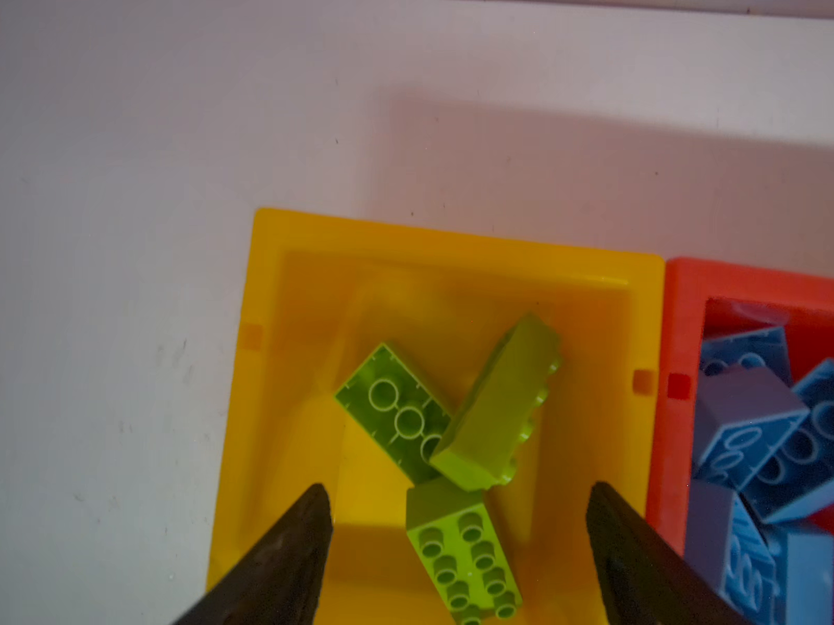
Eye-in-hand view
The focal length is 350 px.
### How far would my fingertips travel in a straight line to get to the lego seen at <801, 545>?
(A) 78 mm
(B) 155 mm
(B) 155 mm

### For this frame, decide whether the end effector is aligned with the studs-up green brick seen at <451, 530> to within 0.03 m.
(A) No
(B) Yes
(A) No

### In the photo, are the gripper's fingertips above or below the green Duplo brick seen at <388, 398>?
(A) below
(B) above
(A) below

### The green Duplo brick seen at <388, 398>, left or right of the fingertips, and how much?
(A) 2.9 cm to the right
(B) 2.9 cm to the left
(B) 2.9 cm to the left

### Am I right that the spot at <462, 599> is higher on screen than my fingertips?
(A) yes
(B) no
(B) no

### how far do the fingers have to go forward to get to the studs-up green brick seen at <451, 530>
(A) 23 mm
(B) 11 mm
(A) 23 mm

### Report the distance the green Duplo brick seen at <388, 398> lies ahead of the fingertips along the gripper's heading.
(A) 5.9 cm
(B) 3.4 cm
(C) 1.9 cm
(A) 5.9 cm

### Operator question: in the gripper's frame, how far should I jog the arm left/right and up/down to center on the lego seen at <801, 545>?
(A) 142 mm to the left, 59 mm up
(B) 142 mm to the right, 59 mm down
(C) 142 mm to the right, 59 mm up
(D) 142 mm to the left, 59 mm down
(B) 142 mm to the right, 59 mm down

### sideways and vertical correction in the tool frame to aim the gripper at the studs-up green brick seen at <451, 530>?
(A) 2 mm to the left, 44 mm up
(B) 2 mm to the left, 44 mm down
(B) 2 mm to the left, 44 mm down

